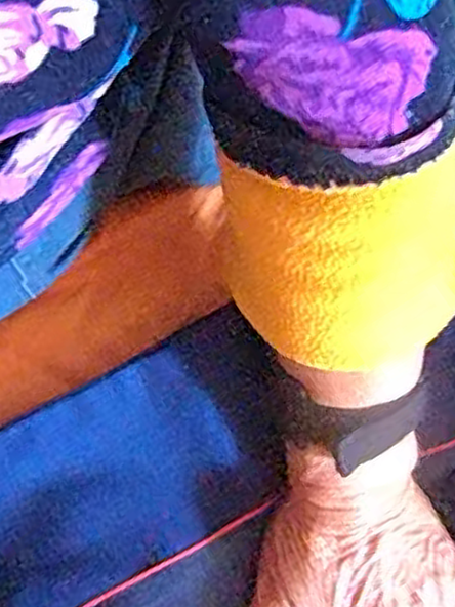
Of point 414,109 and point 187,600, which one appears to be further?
point 187,600

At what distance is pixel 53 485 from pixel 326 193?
211mm

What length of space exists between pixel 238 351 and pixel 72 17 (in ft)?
0.632

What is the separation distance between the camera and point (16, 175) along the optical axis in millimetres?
264

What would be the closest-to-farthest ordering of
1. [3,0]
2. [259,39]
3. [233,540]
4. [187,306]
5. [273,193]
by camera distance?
1. [3,0]
2. [259,39]
3. [273,193]
4. [233,540]
5. [187,306]

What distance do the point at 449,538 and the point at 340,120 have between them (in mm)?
236

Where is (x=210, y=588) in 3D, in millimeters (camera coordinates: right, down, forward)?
(-8, 134, 363)

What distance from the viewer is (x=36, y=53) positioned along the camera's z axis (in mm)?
196

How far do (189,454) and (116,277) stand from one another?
0.113 m

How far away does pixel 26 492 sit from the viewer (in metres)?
0.367

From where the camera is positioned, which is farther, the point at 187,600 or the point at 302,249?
the point at 187,600

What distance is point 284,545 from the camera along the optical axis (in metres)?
0.353

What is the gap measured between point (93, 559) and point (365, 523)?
5.12 inches

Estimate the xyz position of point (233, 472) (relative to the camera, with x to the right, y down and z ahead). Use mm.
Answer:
(3, 79, 362)

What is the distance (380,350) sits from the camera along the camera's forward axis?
0.288m

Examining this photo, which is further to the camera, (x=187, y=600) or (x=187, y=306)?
(x=187, y=306)

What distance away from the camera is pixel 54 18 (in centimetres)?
19.1

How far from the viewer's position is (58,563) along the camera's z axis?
1.197ft

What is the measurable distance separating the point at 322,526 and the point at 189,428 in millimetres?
76

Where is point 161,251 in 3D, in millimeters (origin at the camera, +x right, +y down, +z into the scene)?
(-36, -29, 420)

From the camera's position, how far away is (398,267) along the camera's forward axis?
261 millimetres

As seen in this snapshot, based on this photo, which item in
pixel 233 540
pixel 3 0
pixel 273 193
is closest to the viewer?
pixel 3 0

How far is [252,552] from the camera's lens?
0.361 meters
